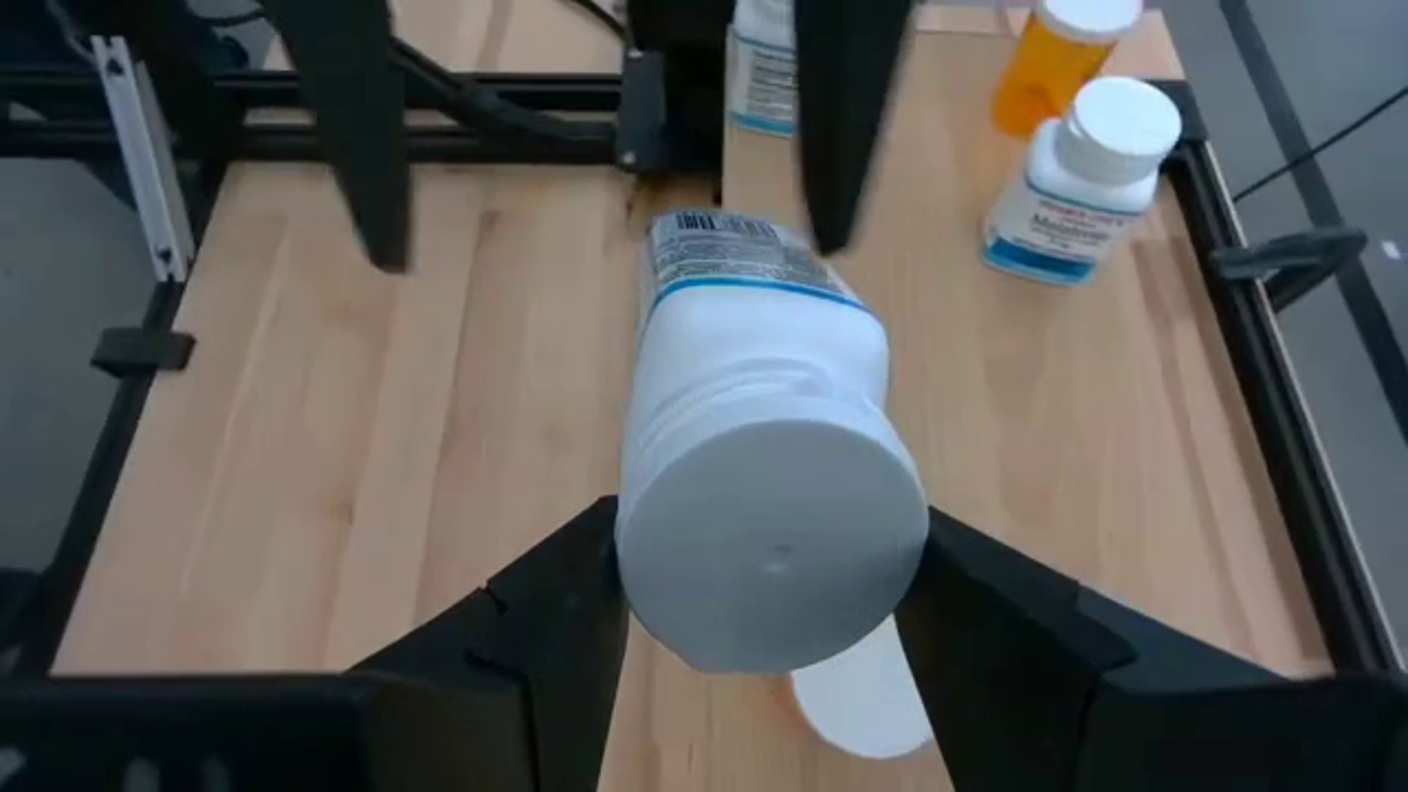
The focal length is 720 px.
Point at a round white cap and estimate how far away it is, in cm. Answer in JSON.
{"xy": [775, 507], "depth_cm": 8.5}
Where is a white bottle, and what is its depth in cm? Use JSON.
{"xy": [1079, 196], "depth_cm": 28.1}
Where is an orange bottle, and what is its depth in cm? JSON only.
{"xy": [1072, 31], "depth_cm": 30.9}
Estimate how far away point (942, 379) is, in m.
0.309
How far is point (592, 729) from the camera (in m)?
0.081
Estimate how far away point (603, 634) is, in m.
0.084
